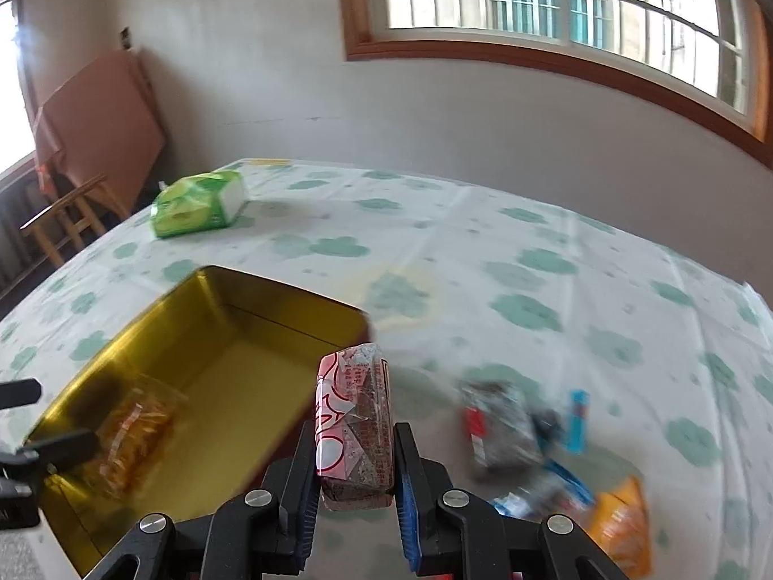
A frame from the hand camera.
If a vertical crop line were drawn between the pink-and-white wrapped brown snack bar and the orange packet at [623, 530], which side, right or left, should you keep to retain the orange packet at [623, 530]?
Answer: Right
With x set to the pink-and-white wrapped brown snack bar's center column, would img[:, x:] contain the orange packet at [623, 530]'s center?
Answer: Yes
